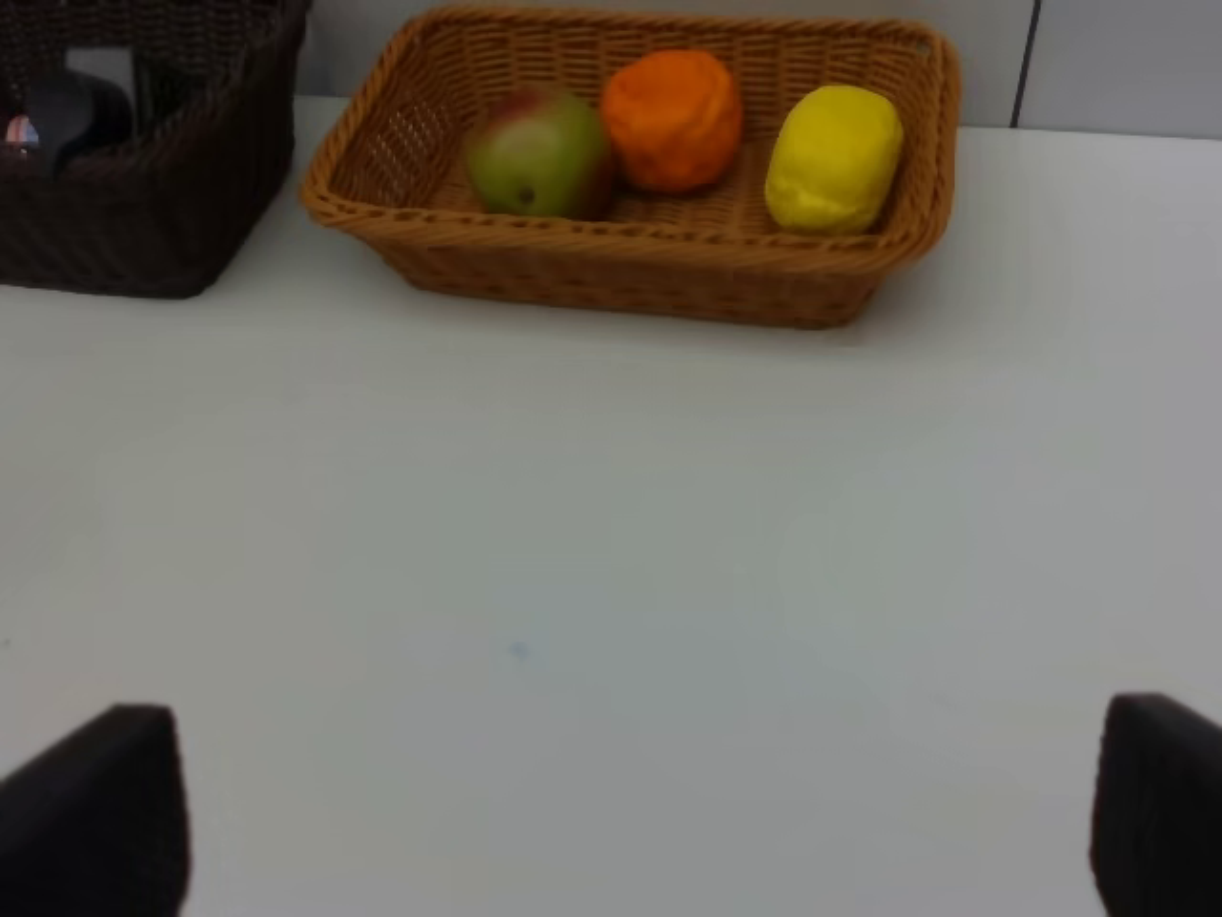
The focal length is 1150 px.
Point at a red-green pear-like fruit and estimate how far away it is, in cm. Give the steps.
Location: (541, 161)
Edges: (466, 147), (611, 155)
Span in pixels = √((611 - 466)² + (155 - 147)²) = 145 px
Real span ≈ 7.1 cm
Distance from the camera = focal length × real span / span in pixels = 1150 × 7.1 / 145 = 56.3 cm
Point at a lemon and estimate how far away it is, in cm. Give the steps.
Location: (833, 163)
Edges: (776, 143), (890, 181)
Span in pixels = √((890 - 776)² + (181 - 143)²) = 120 px
Real span ≈ 5.6 cm
Distance from the camera = focal length × real span / span in pixels = 1150 × 5.6 / 120 = 53.7 cm
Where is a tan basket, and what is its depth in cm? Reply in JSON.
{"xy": [697, 256], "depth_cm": 48.8}
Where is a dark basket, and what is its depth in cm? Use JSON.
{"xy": [146, 214], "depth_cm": 53.8}
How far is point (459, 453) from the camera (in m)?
0.516
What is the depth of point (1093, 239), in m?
0.575
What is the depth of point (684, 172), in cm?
57.9
